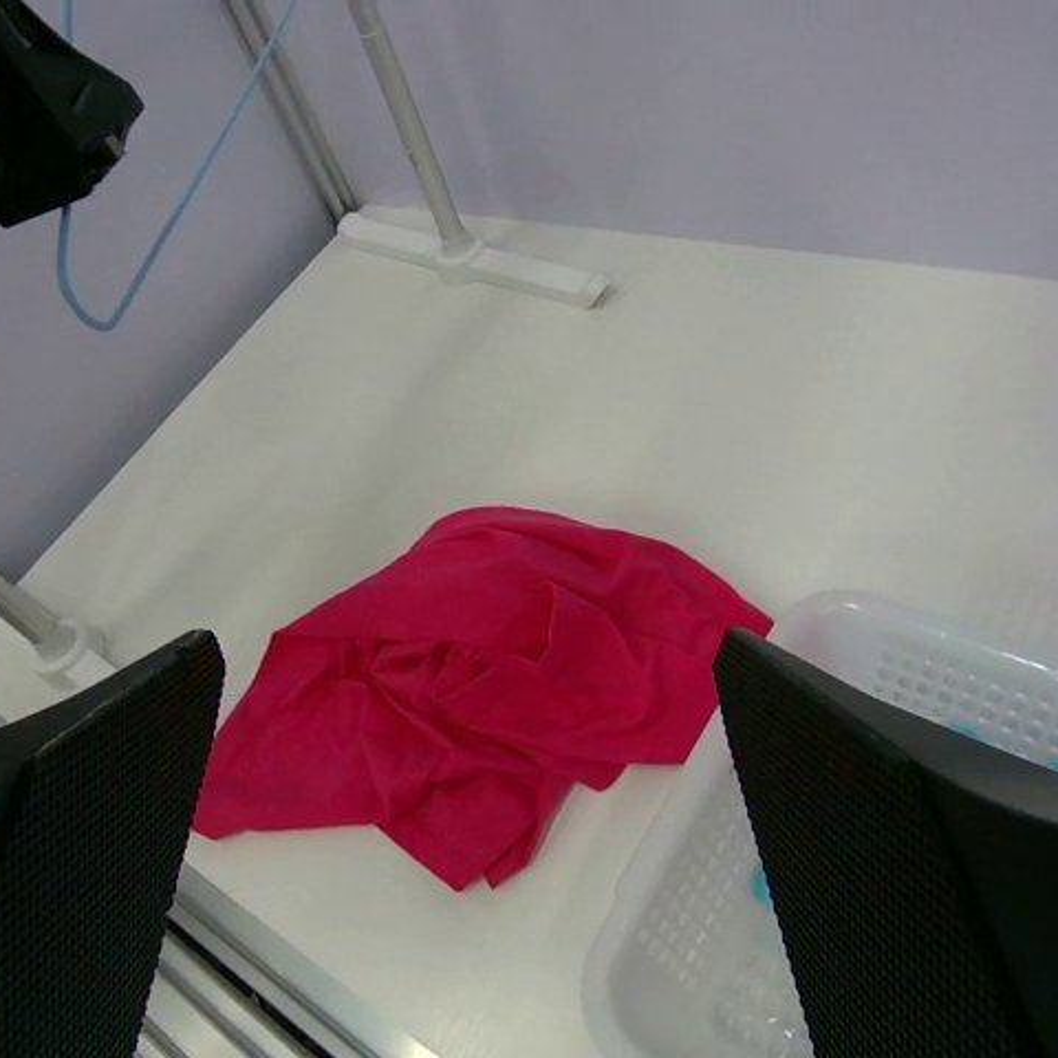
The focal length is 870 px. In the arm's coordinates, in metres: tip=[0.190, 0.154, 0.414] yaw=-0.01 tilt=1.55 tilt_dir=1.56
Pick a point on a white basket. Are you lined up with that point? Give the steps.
White basket: at (688, 979)
Going straight down, the gripper lands at: (708, 1025)
Error right in the image: about -0.005 m
Error up in the image: about 0.019 m
Image right, in the arm's axes = (cos(yaw), sin(yaw)) = (cos(-0.01), sin(-0.01)) = (1.000, -0.010)
Image up, in the arm's axes = (-sin(yaw), cos(yaw)) = (0.010, 1.000)
Move = error right * image right + error up * image up = -0.005 * (1.000, -0.010) + 0.019 * (0.010, 1.000) = (-0.005, 0.019) m
New position = tip + move = (0.190, 0.154) + (-0.005, 0.019) = (0.185, 0.173) m
Distance to move = sqrt((-0.005)^2 + 0.019^2) = 0.01965 m
Lined up (within 0.02 m)? 0.01965 < 0.02, so yes
